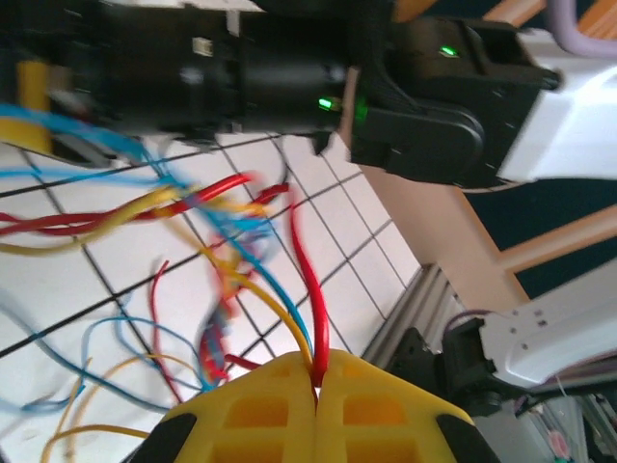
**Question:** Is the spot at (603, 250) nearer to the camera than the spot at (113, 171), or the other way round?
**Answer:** spot at (113, 171)

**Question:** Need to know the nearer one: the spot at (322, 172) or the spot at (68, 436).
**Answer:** spot at (68, 436)

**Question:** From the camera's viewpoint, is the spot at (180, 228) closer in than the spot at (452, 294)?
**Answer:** Yep.

